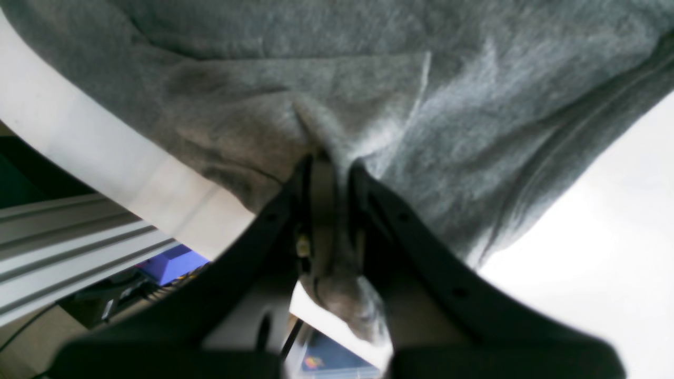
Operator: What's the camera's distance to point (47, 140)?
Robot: About 21.4cm from the camera.
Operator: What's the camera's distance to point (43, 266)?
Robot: About 20.8cm from the camera.
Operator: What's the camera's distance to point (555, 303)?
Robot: About 18.1cm from the camera.
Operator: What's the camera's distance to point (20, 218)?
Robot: About 21.6cm from the camera.
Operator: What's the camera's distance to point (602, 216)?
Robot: About 16.5cm from the camera.
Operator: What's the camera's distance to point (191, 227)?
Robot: About 20.5cm from the camera.
